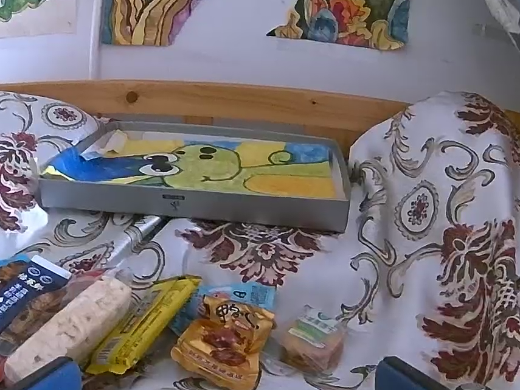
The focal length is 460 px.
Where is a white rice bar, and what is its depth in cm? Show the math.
Location: (95, 311)
Edges: (52, 317), (87, 356)
Size in pixels = sqrt((87 - 52)^2 + (356 - 317)^2) = 52 px
Actual size ≈ 3.8 cm
Distance from the camera = focal length * actual size / size in pixels = 460 * 3.8 / 52 = 33.6 cm
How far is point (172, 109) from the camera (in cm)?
68.0
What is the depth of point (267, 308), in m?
0.39
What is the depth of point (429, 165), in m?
0.46
